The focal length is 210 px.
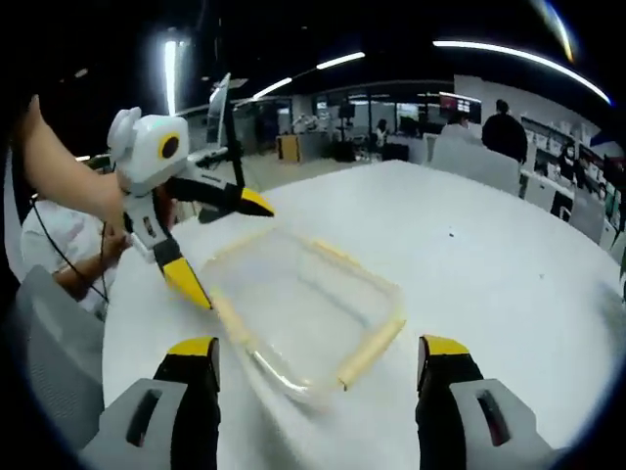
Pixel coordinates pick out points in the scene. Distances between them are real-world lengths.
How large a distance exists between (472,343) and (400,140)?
14.315 feet

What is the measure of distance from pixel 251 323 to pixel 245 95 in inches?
229.00

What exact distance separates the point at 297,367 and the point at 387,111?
5.14m

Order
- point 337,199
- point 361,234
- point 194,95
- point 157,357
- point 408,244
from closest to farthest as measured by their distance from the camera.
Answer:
point 157,357, point 408,244, point 361,234, point 337,199, point 194,95

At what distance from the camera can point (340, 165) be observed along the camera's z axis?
409.3 centimetres

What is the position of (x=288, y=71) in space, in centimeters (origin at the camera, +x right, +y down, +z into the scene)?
(-70.5, -424.4, 387.4)

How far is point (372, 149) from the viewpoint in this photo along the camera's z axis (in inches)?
173.17

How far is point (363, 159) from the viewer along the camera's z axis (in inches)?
177.50

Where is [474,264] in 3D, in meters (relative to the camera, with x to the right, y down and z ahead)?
(0.251, 0.037, 0.256)

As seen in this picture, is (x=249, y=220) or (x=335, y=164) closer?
(x=249, y=220)

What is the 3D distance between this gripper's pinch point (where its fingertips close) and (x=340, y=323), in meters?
0.09

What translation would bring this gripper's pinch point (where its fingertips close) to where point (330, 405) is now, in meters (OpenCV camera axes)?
(0.000, 0.080, 0.002)

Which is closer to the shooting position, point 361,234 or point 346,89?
point 361,234

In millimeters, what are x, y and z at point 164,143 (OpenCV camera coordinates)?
(-136, -88, 134)

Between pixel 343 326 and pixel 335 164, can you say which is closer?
pixel 343 326

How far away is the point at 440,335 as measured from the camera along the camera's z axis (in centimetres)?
17.3

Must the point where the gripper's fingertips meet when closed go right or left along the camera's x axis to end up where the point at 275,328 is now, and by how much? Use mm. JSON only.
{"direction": "left", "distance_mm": 55}

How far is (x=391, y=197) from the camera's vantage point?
0.51 meters

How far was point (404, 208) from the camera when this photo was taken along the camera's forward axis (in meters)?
0.45

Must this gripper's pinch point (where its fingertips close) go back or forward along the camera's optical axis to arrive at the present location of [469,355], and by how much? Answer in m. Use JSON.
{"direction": "back", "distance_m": 0.062}

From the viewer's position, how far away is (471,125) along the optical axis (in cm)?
194.6

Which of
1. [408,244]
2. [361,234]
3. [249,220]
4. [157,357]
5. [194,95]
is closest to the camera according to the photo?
[157,357]

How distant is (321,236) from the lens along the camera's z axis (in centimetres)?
35.9

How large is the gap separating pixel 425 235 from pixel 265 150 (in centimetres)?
550.3

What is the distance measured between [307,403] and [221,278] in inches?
8.26

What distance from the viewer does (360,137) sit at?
4.44 meters

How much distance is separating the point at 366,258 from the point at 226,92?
0.58 metres
